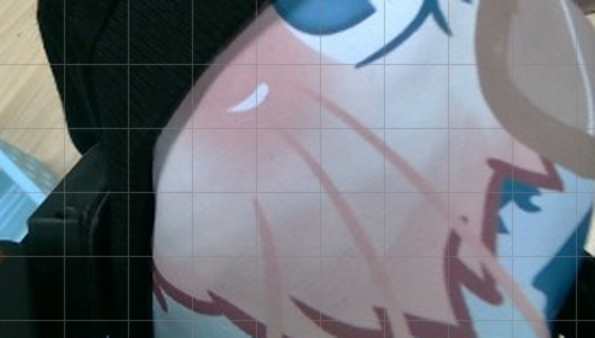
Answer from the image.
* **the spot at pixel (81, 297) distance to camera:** 0.070 meters
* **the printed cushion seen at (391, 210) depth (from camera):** 0.050 meters
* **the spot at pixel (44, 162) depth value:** 0.279 meters
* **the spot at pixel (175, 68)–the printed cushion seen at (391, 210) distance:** 0.028 meters
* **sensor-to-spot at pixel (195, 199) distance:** 0.052 meters
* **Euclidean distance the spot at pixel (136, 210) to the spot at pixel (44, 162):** 0.260 meters
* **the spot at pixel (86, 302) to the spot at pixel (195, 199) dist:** 0.033 meters
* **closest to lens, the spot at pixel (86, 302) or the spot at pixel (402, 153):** the spot at pixel (402, 153)
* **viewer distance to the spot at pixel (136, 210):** 0.059 meters
